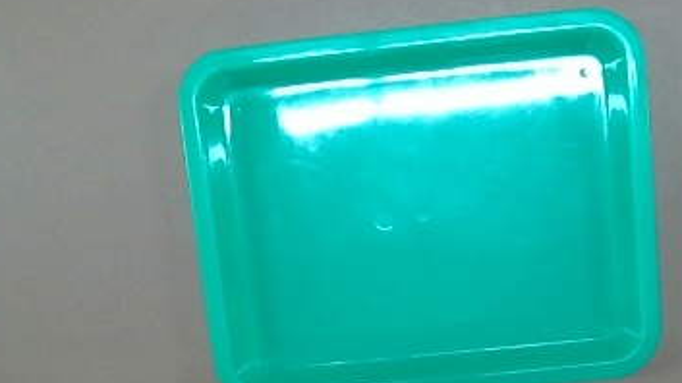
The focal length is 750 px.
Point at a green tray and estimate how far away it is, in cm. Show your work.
Position in the image: (427, 207)
Edge pixels: (197, 235), (651, 188)
Span in pixels = sqrt((651 - 197)^2 + (235 - 188)^2) = 456 px
Physical span: about 32.9 cm
Depth = focal length * physical span / span in pixels = 750 * 32.9 / 456 = 54.1 cm
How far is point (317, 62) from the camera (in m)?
0.54
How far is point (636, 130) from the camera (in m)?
0.53
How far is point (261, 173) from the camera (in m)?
0.57
